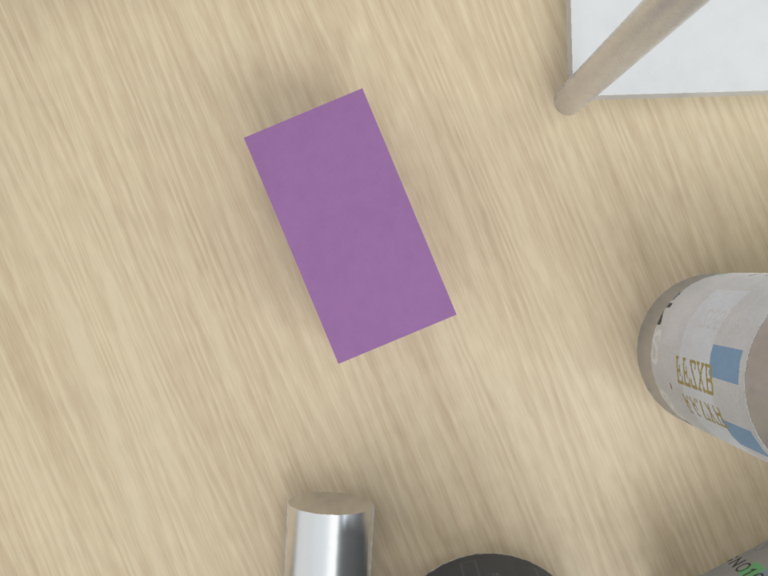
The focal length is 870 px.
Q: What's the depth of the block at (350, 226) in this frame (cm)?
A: 23.1
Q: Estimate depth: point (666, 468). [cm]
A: 28.2
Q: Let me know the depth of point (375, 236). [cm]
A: 23.1
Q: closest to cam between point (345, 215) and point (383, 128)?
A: point (345, 215)
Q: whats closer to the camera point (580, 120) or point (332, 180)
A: point (332, 180)
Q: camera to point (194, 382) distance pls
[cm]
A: 28.2
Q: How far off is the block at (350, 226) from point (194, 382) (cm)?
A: 8.7
